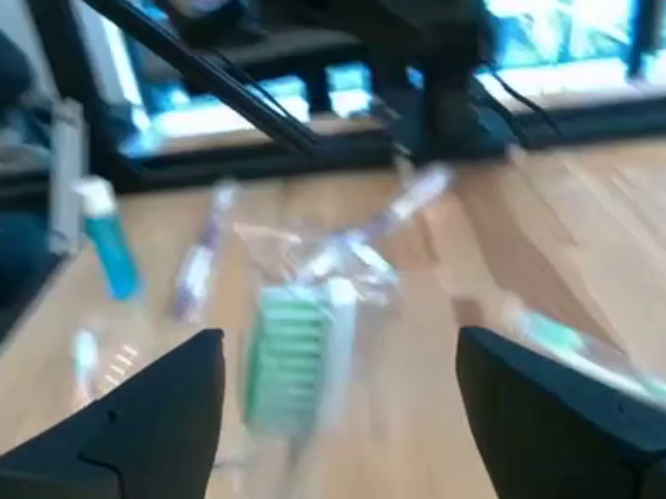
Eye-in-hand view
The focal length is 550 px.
Query: Is nudging the blue white-capped tube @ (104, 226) to the left in the camera frame the way to close the gap between it and the gripper?
Result: no
Query: From the camera's view, if a tape measure were pulled out from the blue white-capped tube to reach the gripper, which way would it extend, left or right?
Result: right
